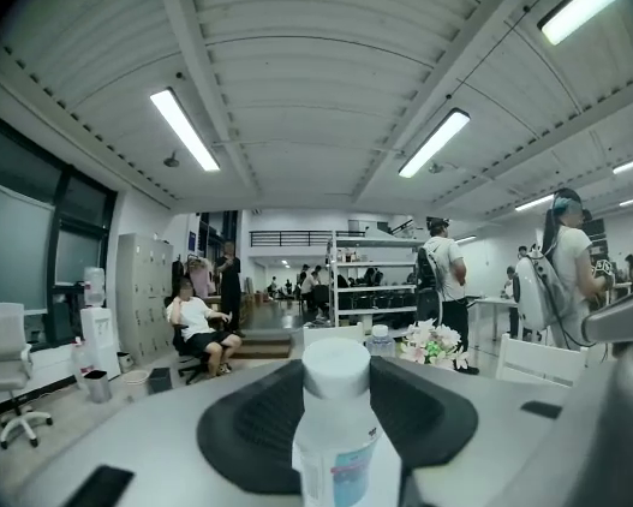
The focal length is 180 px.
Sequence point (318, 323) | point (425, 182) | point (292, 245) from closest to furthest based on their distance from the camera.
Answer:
1. point (425, 182)
2. point (318, 323)
3. point (292, 245)

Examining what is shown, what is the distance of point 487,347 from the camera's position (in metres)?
1.88

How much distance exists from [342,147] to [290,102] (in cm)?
92.0

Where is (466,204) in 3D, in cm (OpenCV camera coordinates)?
(352.5, -123.8, 343.9)

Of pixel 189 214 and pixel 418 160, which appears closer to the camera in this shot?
pixel 418 160

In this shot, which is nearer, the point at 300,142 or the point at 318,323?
the point at 300,142

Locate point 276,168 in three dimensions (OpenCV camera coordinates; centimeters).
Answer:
(-63.0, -132.9, 271.5)

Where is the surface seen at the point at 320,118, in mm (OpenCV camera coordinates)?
(15, -1501, 1774)

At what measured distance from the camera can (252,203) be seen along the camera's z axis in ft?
11.16

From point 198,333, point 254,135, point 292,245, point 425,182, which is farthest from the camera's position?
point 292,245

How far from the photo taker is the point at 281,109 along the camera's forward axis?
165.2cm

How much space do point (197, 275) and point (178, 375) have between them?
8.102 ft

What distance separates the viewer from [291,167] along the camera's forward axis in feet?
8.89

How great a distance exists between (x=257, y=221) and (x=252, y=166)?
3298 millimetres

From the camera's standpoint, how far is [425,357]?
391mm

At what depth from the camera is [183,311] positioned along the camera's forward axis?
176.0cm

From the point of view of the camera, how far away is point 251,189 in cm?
293.4

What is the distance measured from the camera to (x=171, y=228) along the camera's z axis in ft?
10.89

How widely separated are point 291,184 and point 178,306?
8.499 ft

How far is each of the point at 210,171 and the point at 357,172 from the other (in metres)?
2.37

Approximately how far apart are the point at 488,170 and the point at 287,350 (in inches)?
175.21

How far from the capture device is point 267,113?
5.516ft
